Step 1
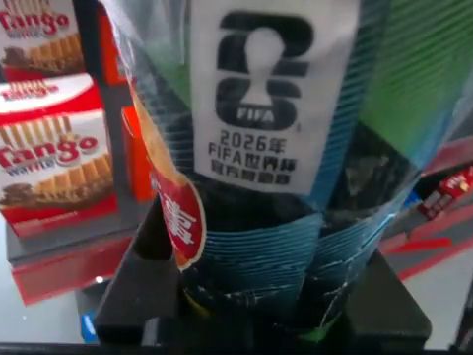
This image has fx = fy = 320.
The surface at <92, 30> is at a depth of 40.9 centimeters.
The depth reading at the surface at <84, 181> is 28.7 centimeters.
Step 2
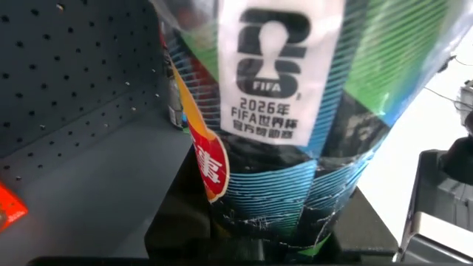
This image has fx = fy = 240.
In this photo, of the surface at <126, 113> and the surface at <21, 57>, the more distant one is the surface at <126, 113>.
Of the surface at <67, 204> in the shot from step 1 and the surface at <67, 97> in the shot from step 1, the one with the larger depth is the surface at <67, 204> in the shot from step 1.
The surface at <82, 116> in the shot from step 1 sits 24.0 centimeters from the camera.
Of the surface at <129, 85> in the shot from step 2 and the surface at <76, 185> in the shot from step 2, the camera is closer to the surface at <76, 185> in the shot from step 2.
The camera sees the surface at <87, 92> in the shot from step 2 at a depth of 31.7 centimeters.
